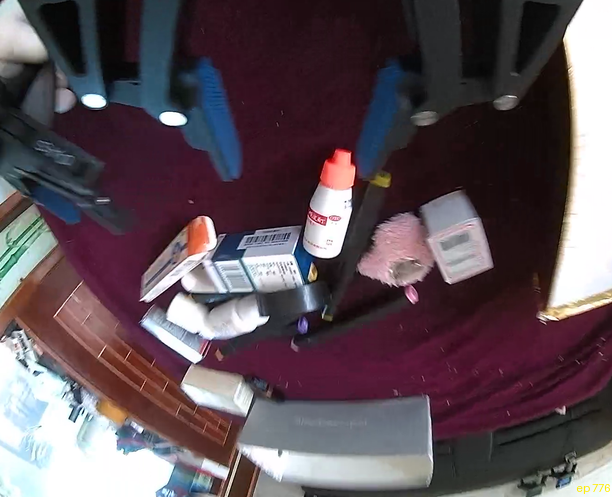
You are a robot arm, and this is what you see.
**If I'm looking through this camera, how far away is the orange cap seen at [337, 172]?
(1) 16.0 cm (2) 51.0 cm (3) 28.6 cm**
(1) 16.0 cm

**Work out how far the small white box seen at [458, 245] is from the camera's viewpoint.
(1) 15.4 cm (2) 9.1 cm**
(1) 15.4 cm

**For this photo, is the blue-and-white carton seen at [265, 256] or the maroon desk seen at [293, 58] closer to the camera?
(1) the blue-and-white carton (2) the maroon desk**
(2) the maroon desk

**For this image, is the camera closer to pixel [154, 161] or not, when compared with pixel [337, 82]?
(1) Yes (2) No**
(2) No

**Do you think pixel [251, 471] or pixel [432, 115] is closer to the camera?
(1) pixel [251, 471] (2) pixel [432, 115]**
(2) pixel [432, 115]

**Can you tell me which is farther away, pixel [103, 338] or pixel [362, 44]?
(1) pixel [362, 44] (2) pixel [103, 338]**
(2) pixel [103, 338]

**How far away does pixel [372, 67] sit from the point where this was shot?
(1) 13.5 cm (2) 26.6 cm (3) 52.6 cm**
(1) 13.5 cm

